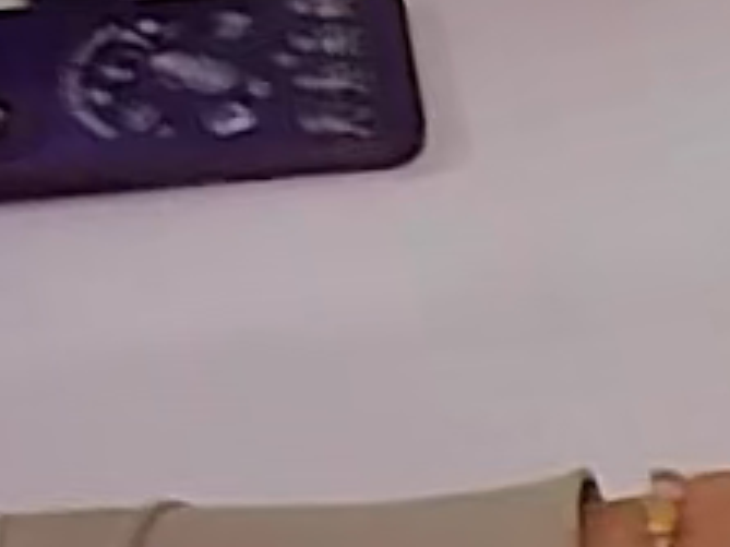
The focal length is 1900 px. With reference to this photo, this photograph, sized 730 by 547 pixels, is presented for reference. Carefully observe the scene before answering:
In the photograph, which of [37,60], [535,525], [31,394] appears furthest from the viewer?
[37,60]

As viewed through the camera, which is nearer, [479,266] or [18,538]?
[18,538]

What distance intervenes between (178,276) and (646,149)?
0.439 feet

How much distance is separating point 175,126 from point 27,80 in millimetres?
49

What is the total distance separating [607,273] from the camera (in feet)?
1.666

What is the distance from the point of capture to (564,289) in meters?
0.509

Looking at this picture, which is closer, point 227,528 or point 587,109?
point 227,528

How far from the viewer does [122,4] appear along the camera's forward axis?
0.583 metres

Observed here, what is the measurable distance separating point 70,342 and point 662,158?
16.9cm

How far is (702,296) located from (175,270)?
141mm

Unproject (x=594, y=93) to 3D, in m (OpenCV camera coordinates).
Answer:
(0.066, -0.052, 0.555)

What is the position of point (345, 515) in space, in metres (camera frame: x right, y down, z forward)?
(-0.004, 0.048, 0.379)

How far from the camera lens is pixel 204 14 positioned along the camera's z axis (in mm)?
576

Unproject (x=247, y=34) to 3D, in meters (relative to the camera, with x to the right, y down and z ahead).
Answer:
(-0.035, -0.072, 0.571)

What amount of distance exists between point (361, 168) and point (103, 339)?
9.0 centimetres

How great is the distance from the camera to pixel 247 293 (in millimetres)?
517

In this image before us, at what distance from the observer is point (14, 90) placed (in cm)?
55.7

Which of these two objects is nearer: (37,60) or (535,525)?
(535,525)

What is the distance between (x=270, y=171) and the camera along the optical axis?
54.0 centimetres

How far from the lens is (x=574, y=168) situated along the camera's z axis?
20.86 inches

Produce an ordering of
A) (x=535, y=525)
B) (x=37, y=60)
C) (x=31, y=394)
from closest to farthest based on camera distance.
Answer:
(x=535, y=525), (x=31, y=394), (x=37, y=60)

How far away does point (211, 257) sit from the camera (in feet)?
1.708

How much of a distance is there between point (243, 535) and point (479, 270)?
0.157 meters
